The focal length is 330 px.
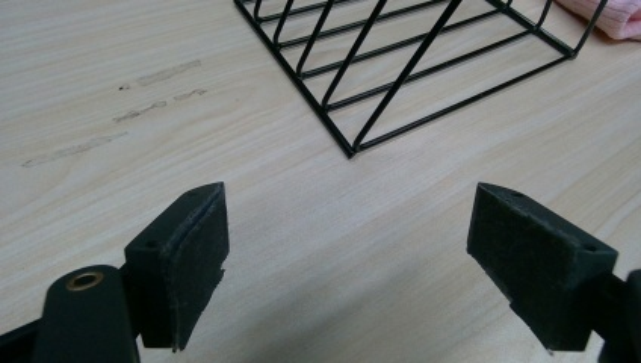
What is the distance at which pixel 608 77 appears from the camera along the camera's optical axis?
0.742ft

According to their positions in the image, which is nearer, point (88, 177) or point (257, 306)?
point (257, 306)

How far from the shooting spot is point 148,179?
163 mm

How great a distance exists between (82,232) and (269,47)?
0.153m

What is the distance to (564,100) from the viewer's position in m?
0.211

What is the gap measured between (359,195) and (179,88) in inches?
4.96

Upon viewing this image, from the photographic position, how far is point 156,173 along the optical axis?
165 mm

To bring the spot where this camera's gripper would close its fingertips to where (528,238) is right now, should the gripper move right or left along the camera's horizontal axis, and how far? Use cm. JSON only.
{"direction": "right", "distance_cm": 3.8}

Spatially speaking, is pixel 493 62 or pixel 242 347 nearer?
pixel 242 347

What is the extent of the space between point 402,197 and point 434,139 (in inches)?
1.77

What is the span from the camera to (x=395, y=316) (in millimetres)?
136

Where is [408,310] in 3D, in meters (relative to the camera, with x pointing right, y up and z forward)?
(0.037, -0.054, 0.137)

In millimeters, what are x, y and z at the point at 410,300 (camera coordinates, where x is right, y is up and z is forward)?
(38, -51, 140)

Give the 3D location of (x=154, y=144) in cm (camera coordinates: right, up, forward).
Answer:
(-8.8, 2.0, 17.4)

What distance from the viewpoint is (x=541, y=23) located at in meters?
0.256

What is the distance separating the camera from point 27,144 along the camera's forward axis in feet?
0.558

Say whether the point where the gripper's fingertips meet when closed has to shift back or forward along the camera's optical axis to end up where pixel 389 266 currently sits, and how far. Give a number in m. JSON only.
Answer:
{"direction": "forward", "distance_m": 0.033}

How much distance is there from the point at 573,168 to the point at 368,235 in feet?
0.416

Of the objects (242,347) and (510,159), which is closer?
(242,347)

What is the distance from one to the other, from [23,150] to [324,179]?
0.156 metres

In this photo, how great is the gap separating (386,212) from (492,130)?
0.089 meters

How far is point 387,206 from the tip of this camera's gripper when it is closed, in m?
0.055

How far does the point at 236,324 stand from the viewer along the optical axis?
0.131 m

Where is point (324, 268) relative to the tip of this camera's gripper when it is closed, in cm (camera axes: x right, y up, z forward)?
(-0.8, -3.1, 3.1)

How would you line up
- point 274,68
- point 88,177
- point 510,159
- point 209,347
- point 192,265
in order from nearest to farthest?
point 192,265 → point 209,347 → point 88,177 → point 510,159 → point 274,68

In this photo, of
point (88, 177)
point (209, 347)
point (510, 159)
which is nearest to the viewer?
point (209, 347)

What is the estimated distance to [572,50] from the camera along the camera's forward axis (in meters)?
0.233
